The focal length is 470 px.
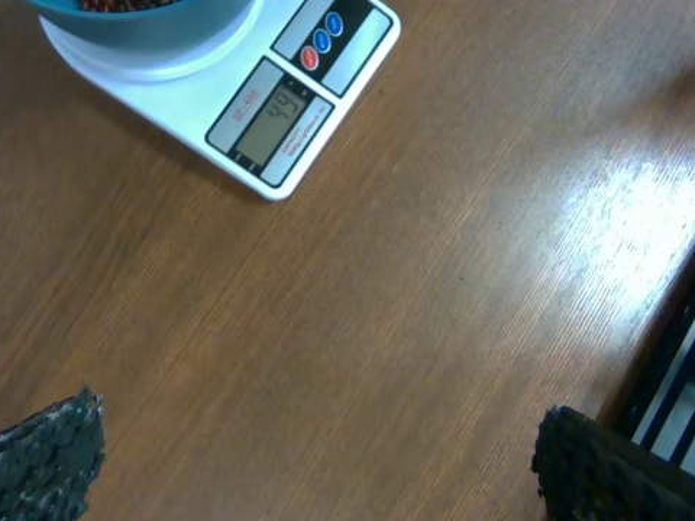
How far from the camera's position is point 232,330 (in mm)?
296

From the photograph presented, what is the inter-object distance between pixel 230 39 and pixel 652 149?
29.9 centimetres

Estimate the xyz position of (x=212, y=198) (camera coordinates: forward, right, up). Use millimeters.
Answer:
(305, -89, 40)

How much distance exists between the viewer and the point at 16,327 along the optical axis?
283 mm

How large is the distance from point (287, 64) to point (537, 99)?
0.177 meters

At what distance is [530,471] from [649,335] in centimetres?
12.3

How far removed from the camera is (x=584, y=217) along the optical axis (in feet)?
1.081

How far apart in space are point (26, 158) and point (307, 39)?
0.199 metres

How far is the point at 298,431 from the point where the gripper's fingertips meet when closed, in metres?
0.213

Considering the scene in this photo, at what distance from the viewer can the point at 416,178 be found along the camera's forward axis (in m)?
0.321

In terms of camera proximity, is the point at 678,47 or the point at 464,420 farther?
the point at 678,47

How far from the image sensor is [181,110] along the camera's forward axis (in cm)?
28.8

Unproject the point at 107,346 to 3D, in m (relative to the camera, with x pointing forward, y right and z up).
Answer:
(0.287, -0.150, -0.054)

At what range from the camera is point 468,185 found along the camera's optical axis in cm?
32.4

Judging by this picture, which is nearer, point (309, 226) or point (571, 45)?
point (309, 226)

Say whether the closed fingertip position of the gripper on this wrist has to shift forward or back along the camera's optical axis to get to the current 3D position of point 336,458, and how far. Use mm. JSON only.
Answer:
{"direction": "forward", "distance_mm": 198}

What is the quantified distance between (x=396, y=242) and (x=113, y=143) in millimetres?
198

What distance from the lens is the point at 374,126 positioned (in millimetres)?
322

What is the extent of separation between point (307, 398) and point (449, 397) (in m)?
0.091

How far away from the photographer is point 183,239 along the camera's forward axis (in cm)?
30.0

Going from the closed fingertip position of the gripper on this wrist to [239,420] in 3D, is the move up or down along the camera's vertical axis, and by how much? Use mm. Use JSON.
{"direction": "down", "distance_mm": 66}

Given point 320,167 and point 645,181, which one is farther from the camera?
point 645,181

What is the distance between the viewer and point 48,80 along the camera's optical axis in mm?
304

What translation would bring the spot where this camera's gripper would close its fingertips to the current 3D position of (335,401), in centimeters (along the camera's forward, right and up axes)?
(20.2, -0.3, -5.5)

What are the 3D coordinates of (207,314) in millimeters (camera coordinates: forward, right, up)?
(296, -89, -35)

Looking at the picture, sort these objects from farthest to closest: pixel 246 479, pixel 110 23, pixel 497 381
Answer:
pixel 497 381
pixel 246 479
pixel 110 23

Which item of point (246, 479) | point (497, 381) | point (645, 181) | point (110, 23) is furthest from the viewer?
point (645, 181)
